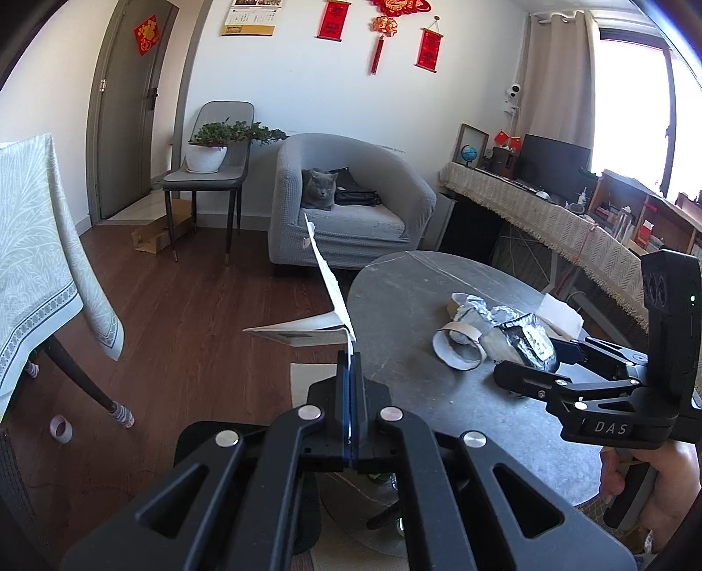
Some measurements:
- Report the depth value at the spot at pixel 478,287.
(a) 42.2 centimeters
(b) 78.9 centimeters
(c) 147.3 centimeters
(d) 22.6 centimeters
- (a) 42.2 centimeters
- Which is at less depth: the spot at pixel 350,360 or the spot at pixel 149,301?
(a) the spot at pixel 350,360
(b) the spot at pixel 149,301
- (a) the spot at pixel 350,360
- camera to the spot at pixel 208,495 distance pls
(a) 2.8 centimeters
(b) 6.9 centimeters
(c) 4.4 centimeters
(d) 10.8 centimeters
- (c) 4.4 centimeters
